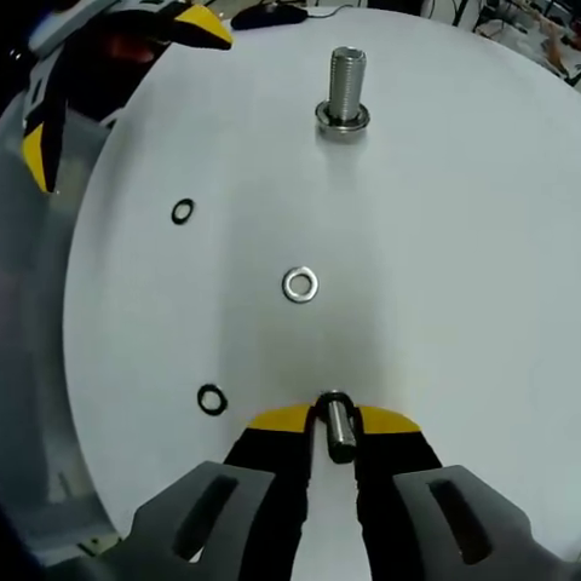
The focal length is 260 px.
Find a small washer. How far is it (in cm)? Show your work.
Location: (298, 297)
Endpoints: (300, 266), (300, 303)
Size in the image = 303 - 266 = 37 px
True size ≈ 2.0 cm
Depth = focal length · true size / size in the image = 260 · 2.0 / 37 = 14.1 cm
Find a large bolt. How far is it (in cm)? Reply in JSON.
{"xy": [341, 115], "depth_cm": 13.4}
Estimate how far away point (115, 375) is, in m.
0.126
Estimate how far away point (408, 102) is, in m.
0.164
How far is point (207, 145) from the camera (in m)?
0.154
